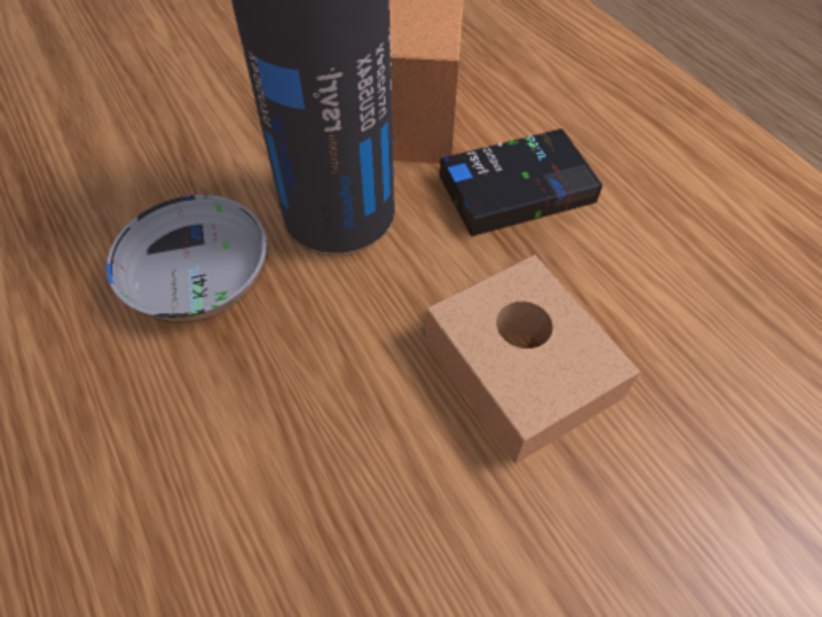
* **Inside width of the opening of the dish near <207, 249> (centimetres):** 6 centimeters
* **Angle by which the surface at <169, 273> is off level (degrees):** 0 deg
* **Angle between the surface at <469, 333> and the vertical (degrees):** 90 deg
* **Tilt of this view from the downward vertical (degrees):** 34 deg
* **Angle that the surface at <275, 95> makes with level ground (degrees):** 90 deg
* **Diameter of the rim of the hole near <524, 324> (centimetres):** 2 centimeters
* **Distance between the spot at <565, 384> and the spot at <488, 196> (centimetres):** 10 centimeters
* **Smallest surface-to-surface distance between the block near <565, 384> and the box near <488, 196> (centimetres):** 3 centimeters
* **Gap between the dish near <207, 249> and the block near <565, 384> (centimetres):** 7 centimeters
